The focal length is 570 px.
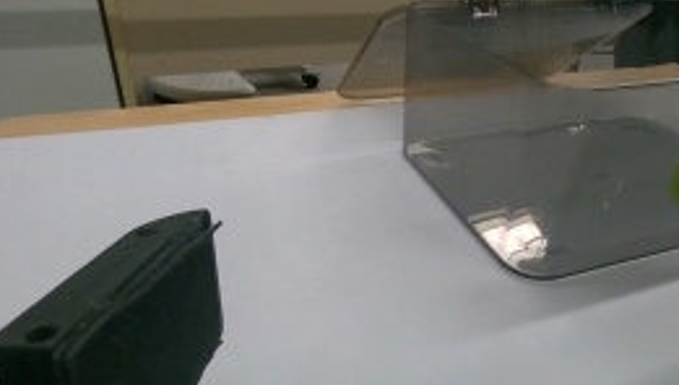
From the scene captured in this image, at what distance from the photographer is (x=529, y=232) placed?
0.253 metres

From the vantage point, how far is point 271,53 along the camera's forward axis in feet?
4.955

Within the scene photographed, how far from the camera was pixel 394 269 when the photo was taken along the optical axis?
27.6 centimetres

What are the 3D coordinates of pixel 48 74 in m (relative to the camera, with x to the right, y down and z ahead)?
(-0.641, -0.264, 1.356)

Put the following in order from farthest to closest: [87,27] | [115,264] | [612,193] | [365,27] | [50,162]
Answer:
1. [365,27]
2. [87,27]
3. [50,162]
4. [612,193]
5. [115,264]

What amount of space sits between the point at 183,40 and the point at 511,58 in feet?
3.904

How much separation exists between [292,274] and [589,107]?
0.506ft

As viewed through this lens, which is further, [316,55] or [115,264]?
[316,55]

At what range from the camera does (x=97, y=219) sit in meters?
0.319

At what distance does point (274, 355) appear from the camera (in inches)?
9.08

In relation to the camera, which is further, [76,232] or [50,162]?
[50,162]

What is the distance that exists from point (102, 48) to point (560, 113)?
1324 mm

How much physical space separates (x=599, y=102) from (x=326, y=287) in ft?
0.478

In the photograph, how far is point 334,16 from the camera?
149.9cm

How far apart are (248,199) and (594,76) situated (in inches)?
10.97

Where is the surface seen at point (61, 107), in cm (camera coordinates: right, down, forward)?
(-63.6, -19.5, 140.4)

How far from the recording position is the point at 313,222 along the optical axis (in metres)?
0.314

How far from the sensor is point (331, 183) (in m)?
0.352

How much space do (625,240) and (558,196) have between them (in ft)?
0.189

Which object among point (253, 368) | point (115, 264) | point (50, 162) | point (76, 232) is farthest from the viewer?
point (50, 162)

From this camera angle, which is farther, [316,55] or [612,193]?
[316,55]

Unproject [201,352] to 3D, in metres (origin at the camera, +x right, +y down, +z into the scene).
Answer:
(-0.020, 0.024, 0.089)

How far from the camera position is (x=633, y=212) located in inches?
10.18
